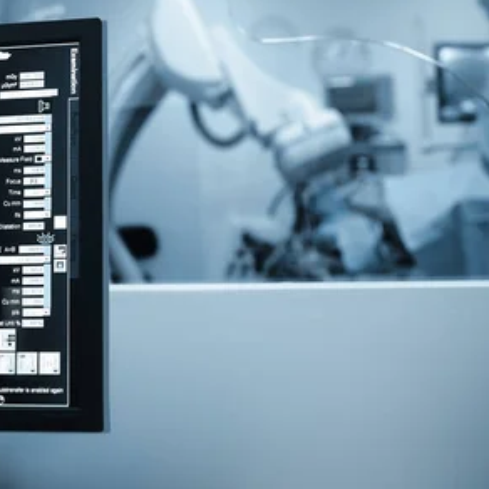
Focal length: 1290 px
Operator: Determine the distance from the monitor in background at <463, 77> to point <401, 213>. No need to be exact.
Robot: Around 7 ft
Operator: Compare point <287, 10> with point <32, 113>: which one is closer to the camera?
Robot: Point <32, 113>
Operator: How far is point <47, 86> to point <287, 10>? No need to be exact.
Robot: Around 4 ft
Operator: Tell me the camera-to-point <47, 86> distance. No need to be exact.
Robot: Around 10 ft
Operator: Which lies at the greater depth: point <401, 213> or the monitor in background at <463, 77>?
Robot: Point <401, 213>
